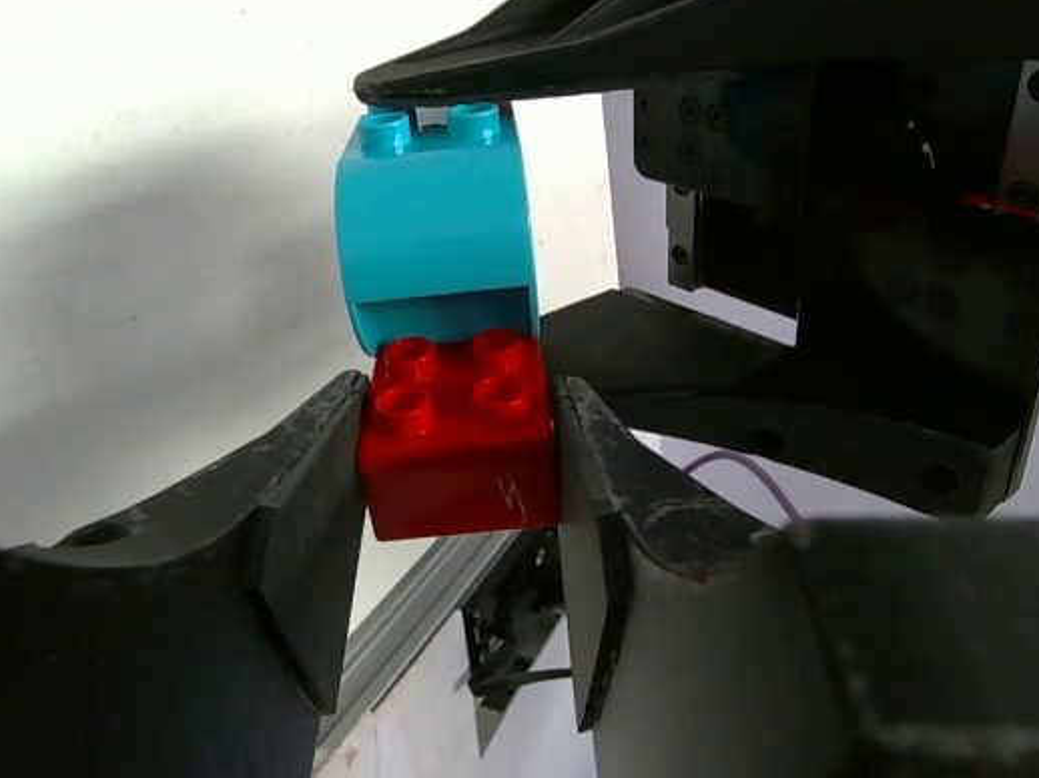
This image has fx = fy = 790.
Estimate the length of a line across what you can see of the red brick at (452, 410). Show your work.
Actual size ≈ 3.4 cm
Opposite edges: (447, 345), (463, 533)
Apparent size = sqrt((463 - 447)^2 + (533 - 345)^2) = 189 px
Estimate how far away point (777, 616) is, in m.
0.041
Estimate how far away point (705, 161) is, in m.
0.189
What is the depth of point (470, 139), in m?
0.138
